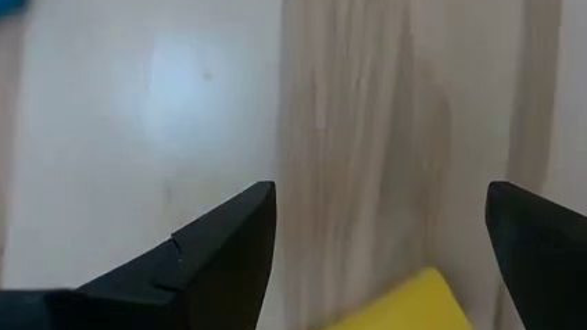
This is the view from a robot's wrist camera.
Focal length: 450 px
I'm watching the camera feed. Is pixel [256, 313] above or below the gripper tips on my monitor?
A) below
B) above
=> A
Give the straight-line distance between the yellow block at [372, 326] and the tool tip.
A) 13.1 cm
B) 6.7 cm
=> B
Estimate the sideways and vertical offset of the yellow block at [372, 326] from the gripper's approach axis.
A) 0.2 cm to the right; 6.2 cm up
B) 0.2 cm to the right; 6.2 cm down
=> B
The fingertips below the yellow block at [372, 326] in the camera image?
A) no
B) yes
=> A
